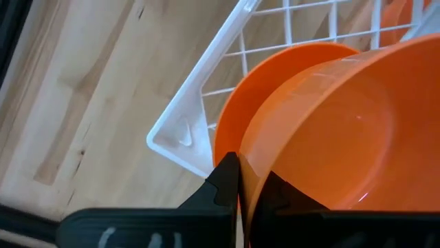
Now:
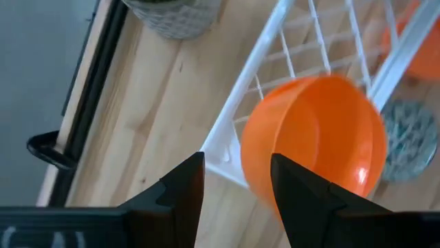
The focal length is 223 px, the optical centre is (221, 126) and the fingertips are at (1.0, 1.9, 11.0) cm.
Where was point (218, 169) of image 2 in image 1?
[173, 156]
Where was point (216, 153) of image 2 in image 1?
[173, 133]
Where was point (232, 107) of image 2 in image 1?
[203, 74]
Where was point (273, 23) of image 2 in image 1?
out of view
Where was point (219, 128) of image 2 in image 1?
[181, 101]
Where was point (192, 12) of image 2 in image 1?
out of view
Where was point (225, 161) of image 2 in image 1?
[185, 145]
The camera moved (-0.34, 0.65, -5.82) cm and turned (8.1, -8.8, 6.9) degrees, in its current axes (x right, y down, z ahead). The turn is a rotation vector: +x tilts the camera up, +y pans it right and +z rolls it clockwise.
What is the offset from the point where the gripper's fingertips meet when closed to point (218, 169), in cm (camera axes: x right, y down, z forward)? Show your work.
In image 1: (173, 156)
Lens distortion: small
Without the rotation = (173, 156) rotated by (-8.1, 8.8, -6.9) degrees = (213, 192)
Shift in y = 192 − 169 = 23 px
Pixels from centre = 192 − 126 = 66 px
Depth = (focal length × move down − pixels from centre × move ahead) / shift = (223 × 0.65 − 66 × (-5.82)) / 23 = (144.95 − (-384.12)) / 23 = 529.07 / 23 = 23.0 cm
Right of the camera = (x − centre x) × depth / focal length = (218 − 221) × 23.0 / 223 = -0.3 cm
Down from the camera = (y − centre y) × depth / focal length = (169 − 126) × 23.0 / 223 = 4.4 cm
Offset = (right, down, depth) − fingertips = (-0.3, 4.4, 23.0) − (1.0, 1.9, 11.0) = (-1.3, 2.5, 12.0) cm
Would the fingertips close on that exact spot? no
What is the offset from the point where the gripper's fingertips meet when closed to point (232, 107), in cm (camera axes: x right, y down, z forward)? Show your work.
In image 1: (203, 74)
Lens distortion: small
Without the rotation = (203, 74) rotated by (-8.1, 8.8, -6.9) degrees = (233, 107)
Shift in x = 233 − 232 = 1 px, too small to triangulate
Estimated depth ≈ 22.1 cm
Right of the camera = (x − centre x) × depth / focal length = (232 − 221) × 22.1 / 223 = 1.1 cm
Down from the camera = (y − centre y) × depth / focal length = (107 − 126) × 22.1 / 223 = -1.9 cm
Offset = (right, down, depth) − fingertips = (1.1, -1.9, 22.1) − (1.0, 1.9, 11.0) = (0.1, -3.8, 11.1) cm
Would the fingertips close on that exact spot? no
